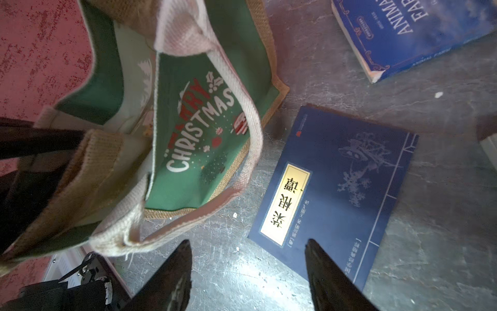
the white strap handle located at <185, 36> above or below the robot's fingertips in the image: above
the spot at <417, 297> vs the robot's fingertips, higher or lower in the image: lower
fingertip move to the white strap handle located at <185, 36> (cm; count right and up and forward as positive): (-3, 10, 4)
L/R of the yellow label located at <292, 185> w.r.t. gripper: right
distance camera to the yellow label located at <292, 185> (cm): 24
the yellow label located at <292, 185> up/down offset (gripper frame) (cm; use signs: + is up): -6
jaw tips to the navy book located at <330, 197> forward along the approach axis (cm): 11
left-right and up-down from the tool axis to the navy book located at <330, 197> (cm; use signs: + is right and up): (10, -5)
